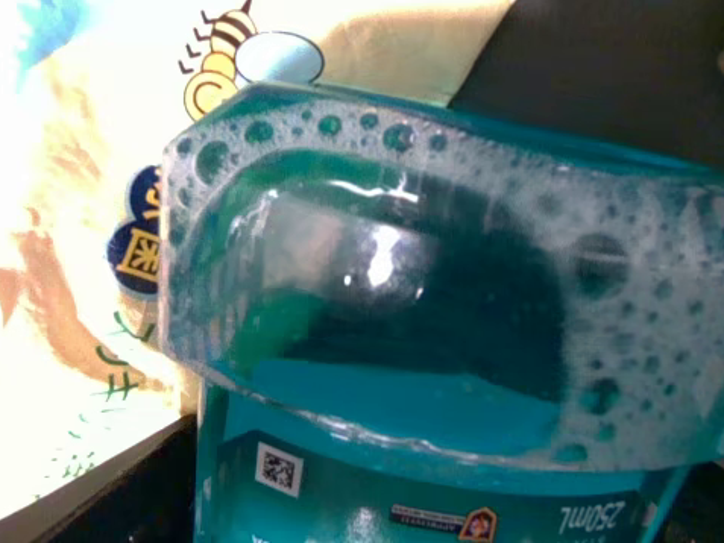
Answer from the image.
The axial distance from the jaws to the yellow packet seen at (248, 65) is 0.04 meters.
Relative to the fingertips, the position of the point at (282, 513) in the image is lower.
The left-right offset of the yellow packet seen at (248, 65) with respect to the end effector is 0.03 meters left.
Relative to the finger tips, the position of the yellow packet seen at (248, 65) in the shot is higher.
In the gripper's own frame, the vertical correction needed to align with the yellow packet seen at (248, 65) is 0.07 meters up.
